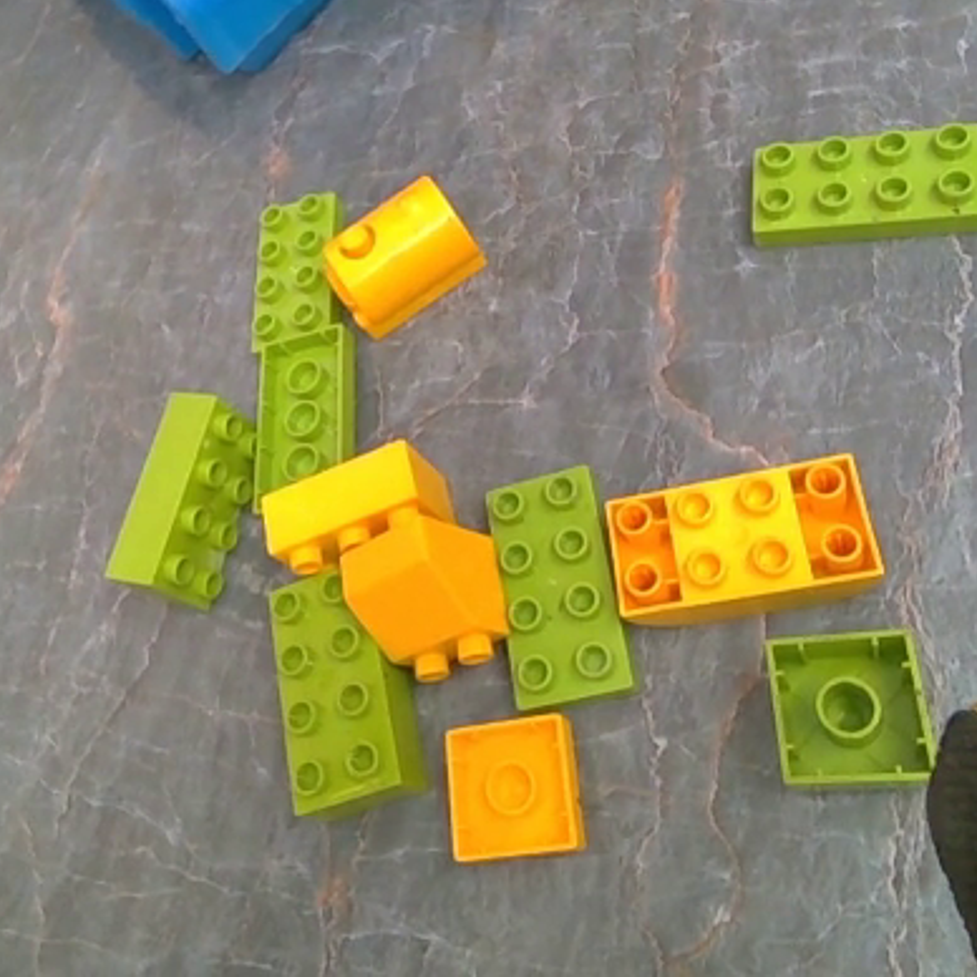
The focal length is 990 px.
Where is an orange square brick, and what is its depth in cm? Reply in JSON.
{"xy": [512, 786], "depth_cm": 24.8}
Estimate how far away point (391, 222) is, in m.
0.324
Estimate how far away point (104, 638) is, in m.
0.332
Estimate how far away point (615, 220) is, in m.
0.329
